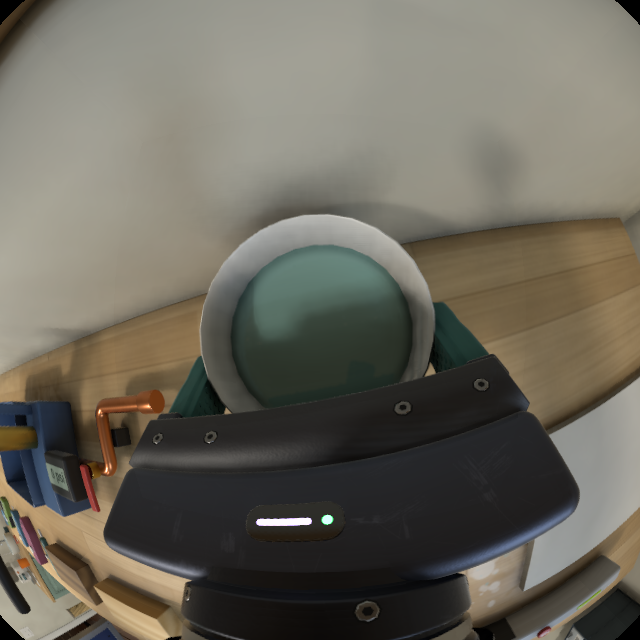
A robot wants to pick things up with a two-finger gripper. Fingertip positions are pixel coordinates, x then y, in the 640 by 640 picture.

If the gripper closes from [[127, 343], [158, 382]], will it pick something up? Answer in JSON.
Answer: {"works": false, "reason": "finger_hits_object"}

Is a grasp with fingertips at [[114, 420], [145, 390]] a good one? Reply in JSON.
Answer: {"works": false, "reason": "finger_hits_object"}

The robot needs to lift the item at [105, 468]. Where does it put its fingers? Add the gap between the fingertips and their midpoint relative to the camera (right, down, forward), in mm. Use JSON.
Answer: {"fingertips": [[113, 384], [146, 429]], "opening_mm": 69, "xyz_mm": [-199, 90, 212]}

